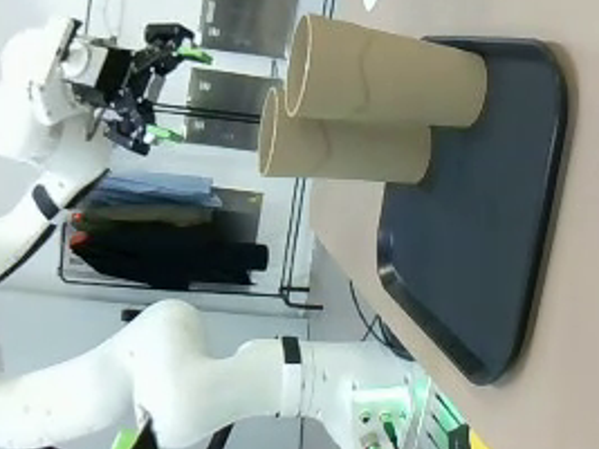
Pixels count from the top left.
Taking pixel (x=303, y=104) as the reference, pixel (x=362, y=147) is farther away by 11.7 cm.
The estimated distance from pixel (x=470, y=117) to pixel (x=203, y=277) is 390.6 cm.
In camera coordinates, pixel (x=198, y=369) has a depth of 104.6 cm.
The camera sees pixel (x=420, y=209) at a depth of 77.5 cm.
